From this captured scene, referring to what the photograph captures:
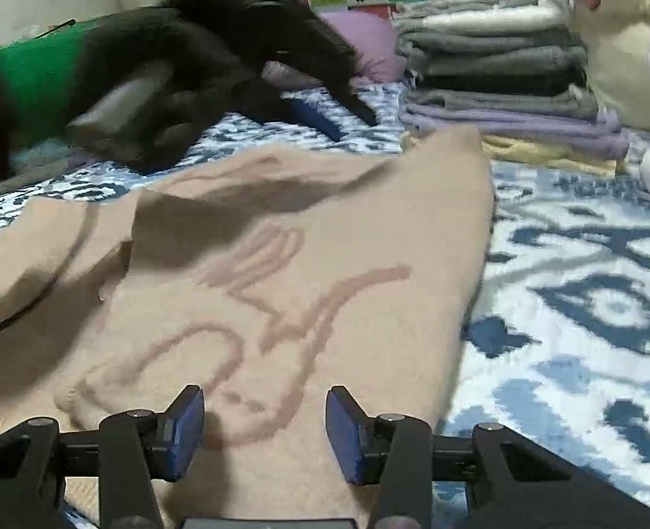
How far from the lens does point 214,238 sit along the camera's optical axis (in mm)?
278

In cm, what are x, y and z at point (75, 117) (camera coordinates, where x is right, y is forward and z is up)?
(-13.6, 21.8, 8.5)

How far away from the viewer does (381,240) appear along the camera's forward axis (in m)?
0.26

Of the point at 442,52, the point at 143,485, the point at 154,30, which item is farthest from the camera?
the point at 442,52

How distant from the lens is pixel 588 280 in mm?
244

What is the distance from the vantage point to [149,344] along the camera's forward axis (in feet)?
0.63

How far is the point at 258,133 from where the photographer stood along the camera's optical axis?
741 millimetres

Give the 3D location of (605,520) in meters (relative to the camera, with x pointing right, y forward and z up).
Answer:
(0.045, 0.052, -0.038)

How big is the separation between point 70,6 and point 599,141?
2352 mm

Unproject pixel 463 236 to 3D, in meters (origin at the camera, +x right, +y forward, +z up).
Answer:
(0.085, 0.269, 0.018)

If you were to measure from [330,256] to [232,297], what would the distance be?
0.06 meters

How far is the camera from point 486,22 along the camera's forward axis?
45.9 cm

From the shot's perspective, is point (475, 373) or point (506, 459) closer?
point (506, 459)

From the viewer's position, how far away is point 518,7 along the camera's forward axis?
44.6 centimetres

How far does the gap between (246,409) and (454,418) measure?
81mm

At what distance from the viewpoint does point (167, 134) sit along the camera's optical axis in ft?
0.79

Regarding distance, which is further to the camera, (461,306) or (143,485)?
(461,306)

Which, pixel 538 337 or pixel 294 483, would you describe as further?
pixel 538 337

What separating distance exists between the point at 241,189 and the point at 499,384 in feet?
0.98

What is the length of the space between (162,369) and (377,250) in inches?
5.00

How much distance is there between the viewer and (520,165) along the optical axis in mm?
484

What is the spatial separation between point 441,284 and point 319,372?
0.239 ft

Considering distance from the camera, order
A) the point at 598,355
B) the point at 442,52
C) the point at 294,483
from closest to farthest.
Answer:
1. the point at 294,483
2. the point at 598,355
3. the point at 442,52
